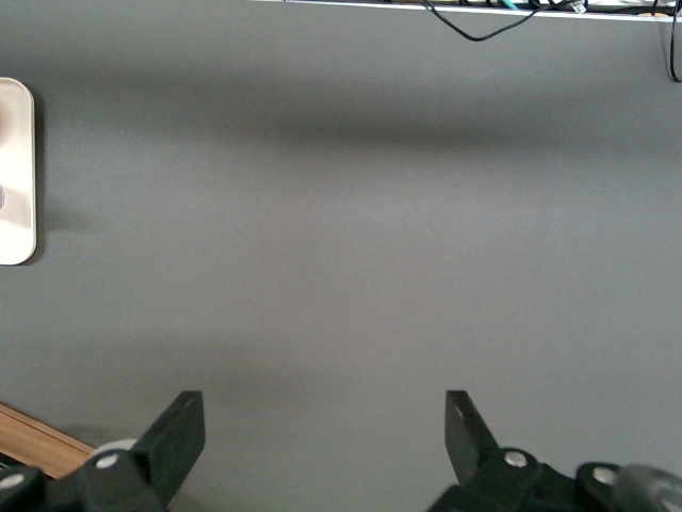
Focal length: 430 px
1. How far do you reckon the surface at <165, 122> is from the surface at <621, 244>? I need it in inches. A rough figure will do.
26 inches
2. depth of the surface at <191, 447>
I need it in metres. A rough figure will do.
0.13 metres
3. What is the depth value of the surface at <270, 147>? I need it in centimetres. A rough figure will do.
59 centimetres
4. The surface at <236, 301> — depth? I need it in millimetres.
610 millimetres
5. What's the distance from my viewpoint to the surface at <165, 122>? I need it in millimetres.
588 millimetres
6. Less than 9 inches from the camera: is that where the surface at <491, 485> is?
Yes
